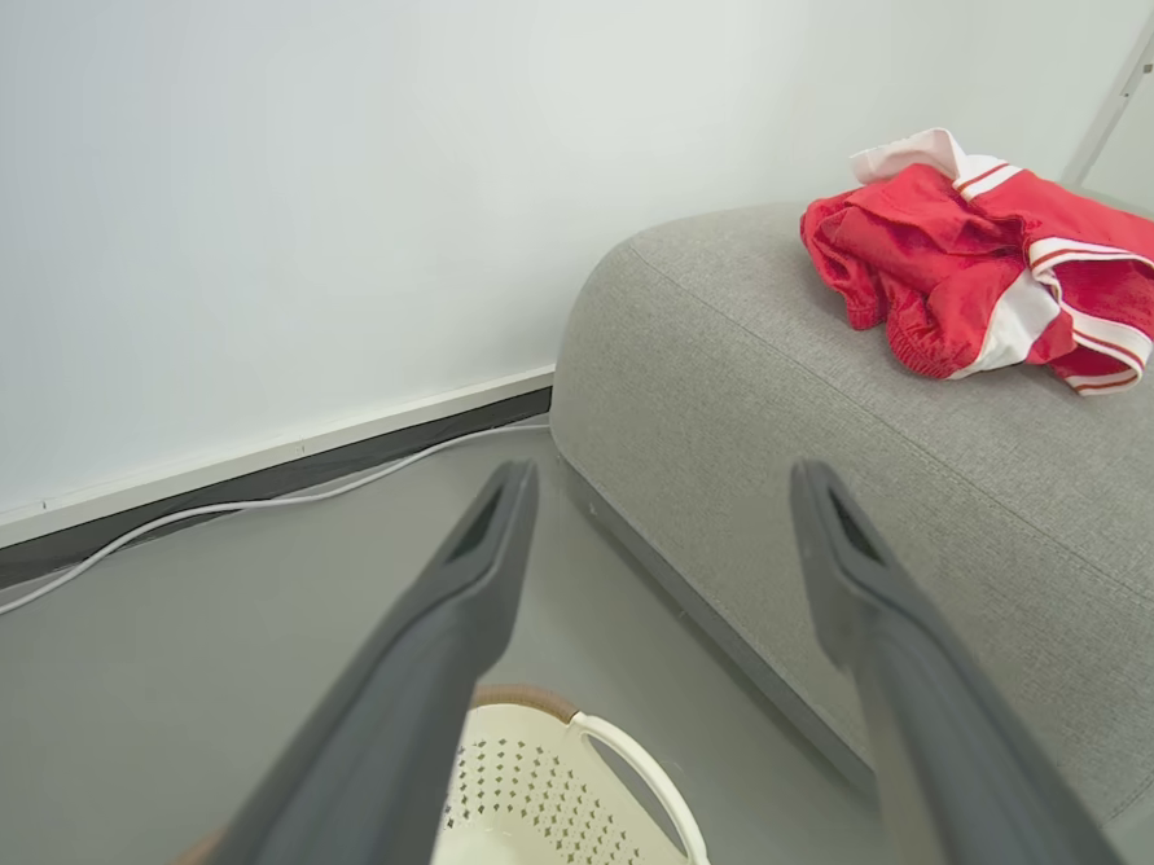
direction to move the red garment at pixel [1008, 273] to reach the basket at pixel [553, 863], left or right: left
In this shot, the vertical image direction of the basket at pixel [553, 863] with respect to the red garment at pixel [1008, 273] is down.
